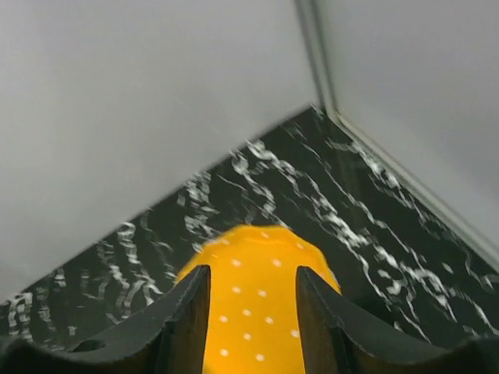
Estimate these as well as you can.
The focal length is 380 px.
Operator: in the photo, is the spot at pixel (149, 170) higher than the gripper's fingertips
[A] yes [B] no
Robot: [A] yes
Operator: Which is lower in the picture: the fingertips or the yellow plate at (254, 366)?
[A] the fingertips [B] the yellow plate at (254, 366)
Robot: [B] the yellow plate at (254, 366)
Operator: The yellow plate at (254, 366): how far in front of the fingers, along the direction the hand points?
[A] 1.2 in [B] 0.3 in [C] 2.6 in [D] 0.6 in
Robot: [C] 2.6 in
